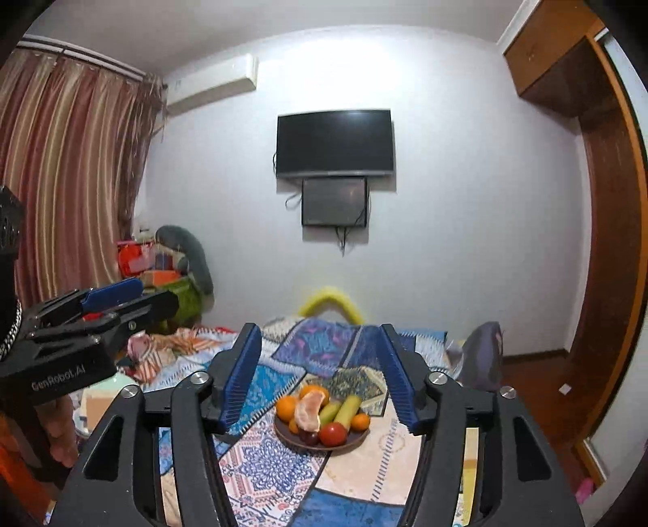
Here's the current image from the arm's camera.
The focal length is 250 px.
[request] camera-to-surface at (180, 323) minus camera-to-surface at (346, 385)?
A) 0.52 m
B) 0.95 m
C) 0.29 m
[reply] B)
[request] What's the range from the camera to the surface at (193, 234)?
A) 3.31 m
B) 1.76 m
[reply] B)
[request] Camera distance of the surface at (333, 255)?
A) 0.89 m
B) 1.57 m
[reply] B)
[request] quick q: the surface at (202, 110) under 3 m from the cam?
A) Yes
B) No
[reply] A)
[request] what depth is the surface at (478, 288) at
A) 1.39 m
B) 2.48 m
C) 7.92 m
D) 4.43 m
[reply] A)
